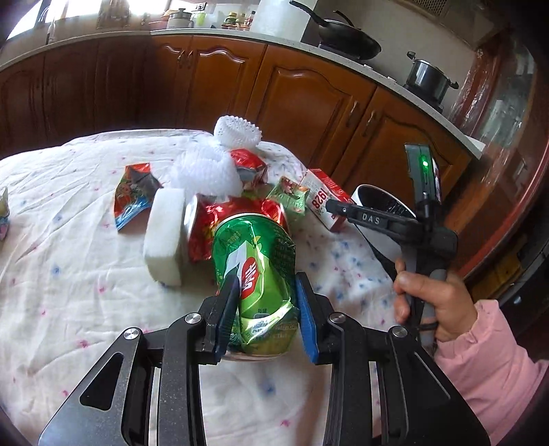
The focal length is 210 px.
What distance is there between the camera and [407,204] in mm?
689

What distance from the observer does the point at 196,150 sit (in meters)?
0.222

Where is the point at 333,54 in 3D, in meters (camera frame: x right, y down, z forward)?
(0.237, -0.588, 0.519)

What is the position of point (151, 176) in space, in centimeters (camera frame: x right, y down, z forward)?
(-12.2, -5.3, 20.2)

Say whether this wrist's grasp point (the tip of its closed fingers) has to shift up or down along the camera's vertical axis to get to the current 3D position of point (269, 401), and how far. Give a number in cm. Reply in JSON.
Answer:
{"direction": "down", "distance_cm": 9.9}

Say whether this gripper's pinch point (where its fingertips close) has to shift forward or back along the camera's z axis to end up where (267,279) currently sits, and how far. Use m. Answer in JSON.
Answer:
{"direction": "back", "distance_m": 0.029}

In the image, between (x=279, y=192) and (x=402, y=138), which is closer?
(x=279, y=192)

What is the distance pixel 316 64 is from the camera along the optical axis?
58.3 cm

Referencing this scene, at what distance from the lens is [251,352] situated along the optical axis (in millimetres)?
89

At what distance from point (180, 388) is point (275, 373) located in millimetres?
126

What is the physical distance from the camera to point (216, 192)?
208 mm

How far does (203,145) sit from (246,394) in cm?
36.8

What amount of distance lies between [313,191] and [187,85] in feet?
3.289

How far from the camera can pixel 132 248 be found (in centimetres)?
17.9

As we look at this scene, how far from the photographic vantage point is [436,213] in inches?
5.72

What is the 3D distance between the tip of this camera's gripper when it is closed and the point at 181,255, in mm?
66

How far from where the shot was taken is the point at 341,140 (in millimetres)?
703

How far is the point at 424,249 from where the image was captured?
0.490 ft

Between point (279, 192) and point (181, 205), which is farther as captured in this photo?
point (279, 192)

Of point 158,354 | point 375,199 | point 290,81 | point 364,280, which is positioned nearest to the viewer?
point 158,354

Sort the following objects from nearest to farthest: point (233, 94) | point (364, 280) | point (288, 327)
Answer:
point (288, 327), point (364, 280), point (233, 94)

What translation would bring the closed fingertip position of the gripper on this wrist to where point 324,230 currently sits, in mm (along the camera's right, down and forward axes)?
(83, -28, 154)

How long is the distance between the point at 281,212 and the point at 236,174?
7.1 cm

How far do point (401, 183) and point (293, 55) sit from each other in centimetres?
63.0

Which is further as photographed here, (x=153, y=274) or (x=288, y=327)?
(x=153, y=274)

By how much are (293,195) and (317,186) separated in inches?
1.72

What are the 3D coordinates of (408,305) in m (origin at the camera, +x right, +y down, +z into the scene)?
(0.152, 0.085, 0.175)
